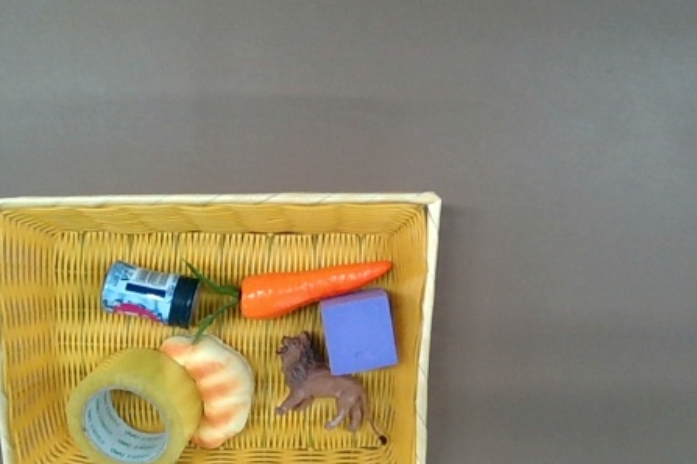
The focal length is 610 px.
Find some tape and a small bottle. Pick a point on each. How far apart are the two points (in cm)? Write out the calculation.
Tape: pixel (133, 453), depth: about 56.4 cm
Small bottle: pixel (164, 298), depth: about 53.2 cm
Difference across the image: about 15.2 cm
Depth difference = 56.4 - 53.2 = 3.2 cm
Straight-line distance = sqrt(difference across the image^2 + depth difference^2) = sqrt(15.2^2 + 3.2^2) = 15.5 cm
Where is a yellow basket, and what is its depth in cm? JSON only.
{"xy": [49, 251], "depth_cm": 56.5}
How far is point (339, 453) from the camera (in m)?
0.598
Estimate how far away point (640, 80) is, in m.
0.552
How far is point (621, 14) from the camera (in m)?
0.542
